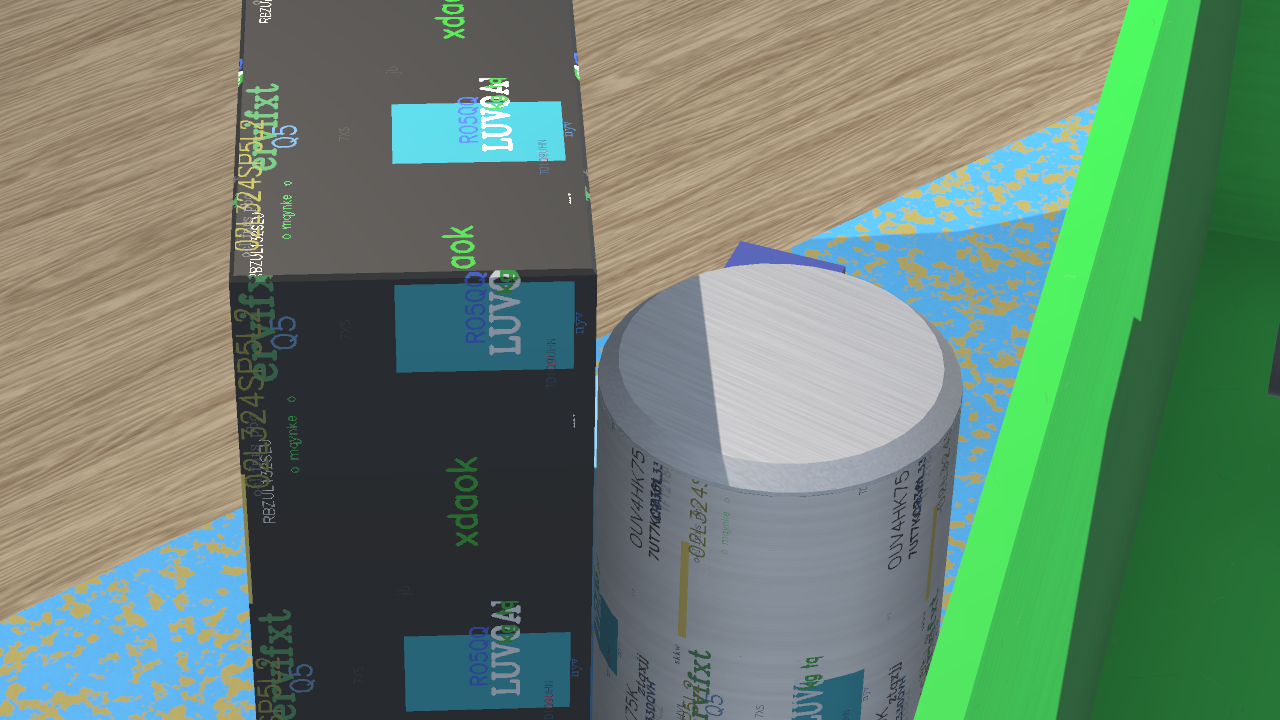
Prompt: Where along the depth axis is the can at x=771, y=500, counting from the camera? Tell me briefly.
Response: Somewhere near 69.0 cm.

Prompt: How far away from the viewer does the surface at x=787, y=257 sit? Tell me briefly.
Response: That's 88.3 cm.

Prompt: Work out how far the surface at x=749, y=296 is from the camera's viewpoint. Tell me briefly.
Response: About 73.2 cm from the camera.

Prompt: Estimate how far from the lens the surface at x=407, y=319 is. Tell me briefly.
Response: Looks like 57.7 cm.

Prompt: The can at x=771, y=500 from the surface at x=1275, y=650, distance? Tell me briefly.
Response: It comes to 17.3 cm.

Prompt: Give the depth of the surface at x=113, y=597 relative to the camera. Tell me briefly.
Response: Somewhere near 81.9 cm.

Prompt: Which one is less deep in the scene, the surface at x=578, y=324 or the surface at x=706, y=447? Tell me briefly.
Response: The surface at x=578, y=324 is closer to the camera.

Prompt: The surface at x=1275, y=650: more than 150 cm from the lens or not?
Response: No

